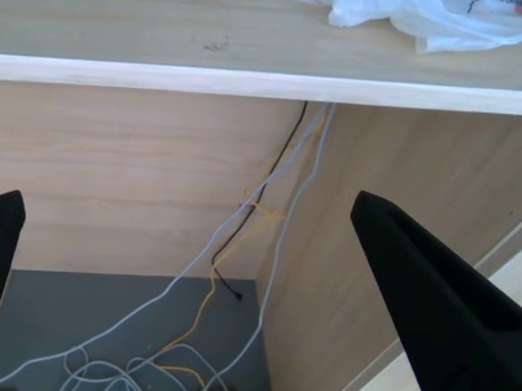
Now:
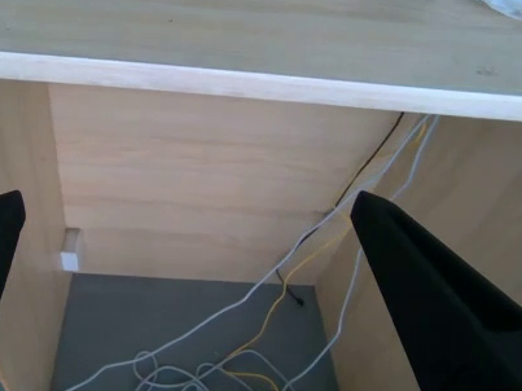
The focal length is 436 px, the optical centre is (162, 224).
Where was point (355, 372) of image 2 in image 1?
[281, 364]
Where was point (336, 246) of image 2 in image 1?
[268, 239]
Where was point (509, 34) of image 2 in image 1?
[261, 12]
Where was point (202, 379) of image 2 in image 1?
[131, 374]
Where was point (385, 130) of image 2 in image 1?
[293, 120]
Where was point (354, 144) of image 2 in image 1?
[265, 135]
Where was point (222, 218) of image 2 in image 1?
[148, 212]
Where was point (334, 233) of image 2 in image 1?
[263, 226]
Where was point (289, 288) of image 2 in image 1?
[226, 282]
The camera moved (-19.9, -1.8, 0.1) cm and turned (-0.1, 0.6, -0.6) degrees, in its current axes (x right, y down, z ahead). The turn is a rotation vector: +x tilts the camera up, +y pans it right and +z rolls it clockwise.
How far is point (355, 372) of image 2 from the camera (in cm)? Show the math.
Same point in image 1: (281, 364)
Lens distortion: small
With the camera's turn undone = (281, 364) rotated by (0.1, -0.6, 0.6) degrees = (275, 364)
Shift in x = 275 - 355 = -80 px
Pixels from centre = 275 - 162 = 113 px
Depth = (focal length * move right - pixels from centre * move ahead) / shift = (436 * (-19.9) - 113 * 0.1) / (-80) = (-8676.4 - 11.3) / (-80) = -8687.7 / (-80) = 108.6 cm
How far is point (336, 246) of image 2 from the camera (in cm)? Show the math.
Same point in image 1: (268, 239)
Lens distortion: small
With the camera's turn undone = (268, 239) rotated by (0.1, -0.6, 0.6) degrees = (263, 239)
Shift in x = 263 - 336 = -73 px
Pixels from centre = 263 - 162 = 101 px
Depth = (focal length * move right - pixels from centre * move ahead) / shift = (436 * (-19.9) - 101 * 0.1) / (-73) = (-8676.4 - 10.1) / (-73) = -8686.5 / (-73) = 119.0 cm
